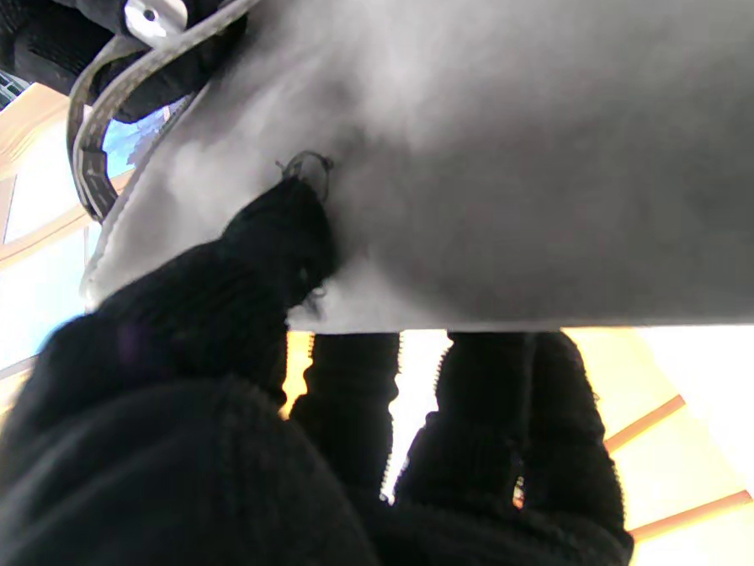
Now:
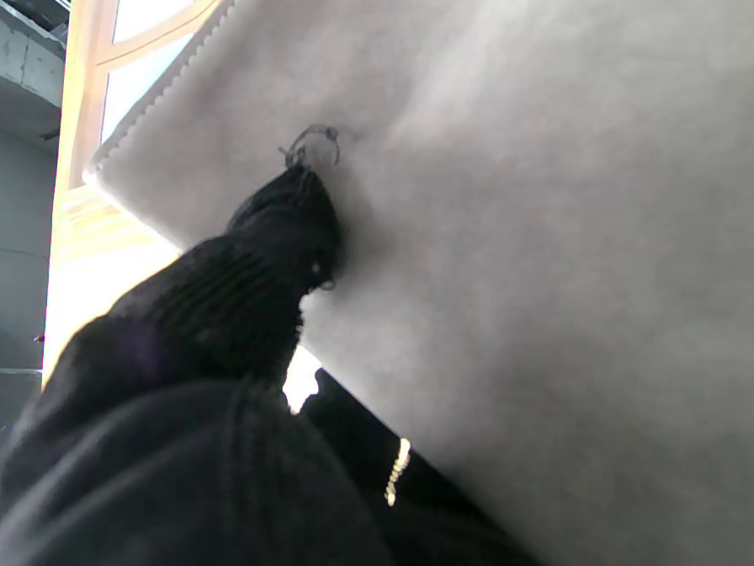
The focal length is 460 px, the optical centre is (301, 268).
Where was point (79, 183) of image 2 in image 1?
out of view
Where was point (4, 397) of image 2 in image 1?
out of view
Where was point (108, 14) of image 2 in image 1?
[0, 216]
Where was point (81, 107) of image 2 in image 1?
out of view
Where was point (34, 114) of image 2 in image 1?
out of view
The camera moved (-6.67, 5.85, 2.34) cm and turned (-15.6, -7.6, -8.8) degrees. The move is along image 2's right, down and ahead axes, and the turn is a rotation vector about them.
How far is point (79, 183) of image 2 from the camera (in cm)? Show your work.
Same point in image 1: out of view, so can't triangulate
Estimated depth ≈ 79.2 cm
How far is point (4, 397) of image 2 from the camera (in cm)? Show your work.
Same point in image 1: out of view, so can't triangulate
Estimated depth ≈ 210.7 cm
